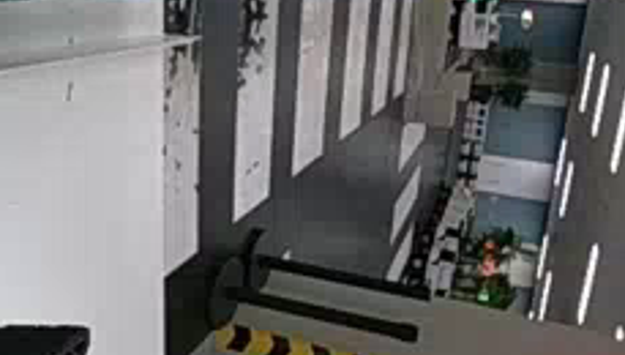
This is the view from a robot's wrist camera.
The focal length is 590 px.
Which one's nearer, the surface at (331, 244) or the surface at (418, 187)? The surface at (331, 244)
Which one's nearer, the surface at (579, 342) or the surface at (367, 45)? The surface at (579, 342)
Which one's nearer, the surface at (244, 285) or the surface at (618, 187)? The surface at (244, 285)
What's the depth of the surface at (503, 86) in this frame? Approximately 13.82 m
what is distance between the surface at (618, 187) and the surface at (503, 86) Approximately 6.51 m
